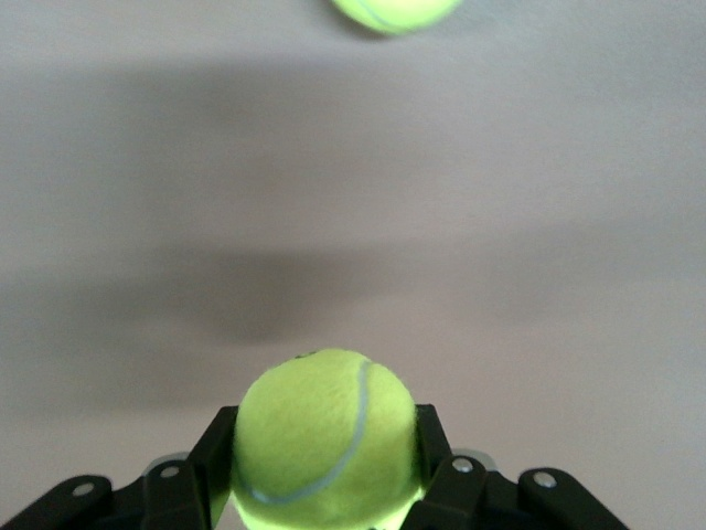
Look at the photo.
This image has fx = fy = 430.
**Question:** distance from camera to point (93, 32) in centimetres? Tell me briefly.
**Answer:** The estimated depth of point (93, 32) from the camera is 20.3 centimeters.

**Question:** In this picture, how far from the camera is point (421, 54) in centimetres? Tell me briefly.
**Answer:** The depth of point (421, 54) is 20.9 centimeters.

**Question:** Give the depth of point (195, 455) relative to the camera. (Unit: centimetres) Tell me briefly.
**Answer:** From the viewpoint of this photo, point (195, 455) is 12.1 centimeters away.

**Question:** depth of point (148, 361)
(Unit: centimetres) Tell me briefly.
**Answer:** The camera sees point (148, 361) at a depth of 30.2 centimeters.

**Question:** Which would the camera see as farther away: point (522, 422) or point (195, 285)? Tell me briefly.
**Answer:** Comparing point (522, 422) with point (195, 285), the object at greater depth is point (522, 422).

**Question:** What's the distance to point (522, 86) from the camera position in centimetres? Tell me briefly.
**Answer:** The range from the camera to point (522, 86) is 21.7 centimeters.

